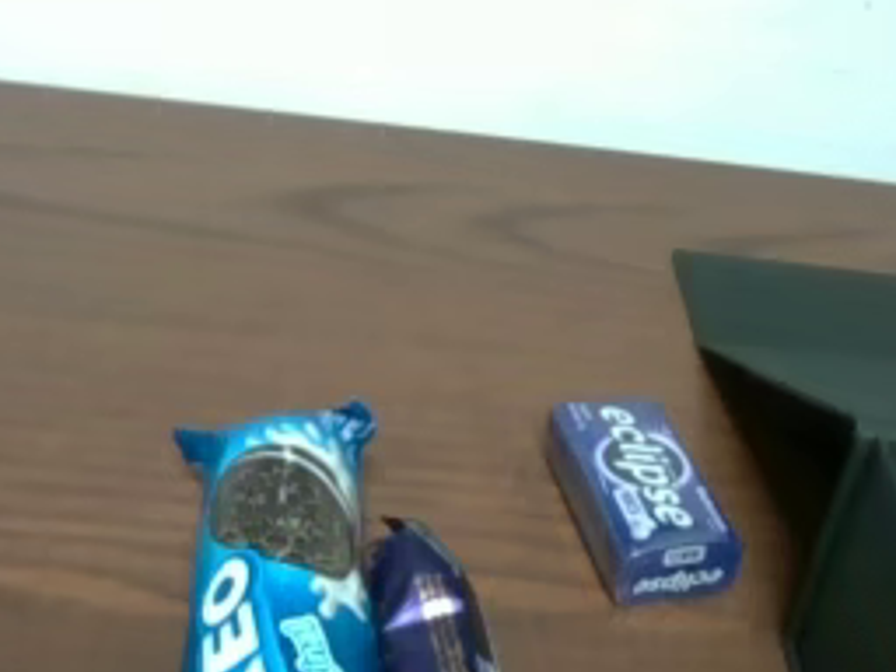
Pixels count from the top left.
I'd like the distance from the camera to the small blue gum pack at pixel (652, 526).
That's 33.9 centimetres.

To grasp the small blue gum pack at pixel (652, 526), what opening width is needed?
4.1 centimetres

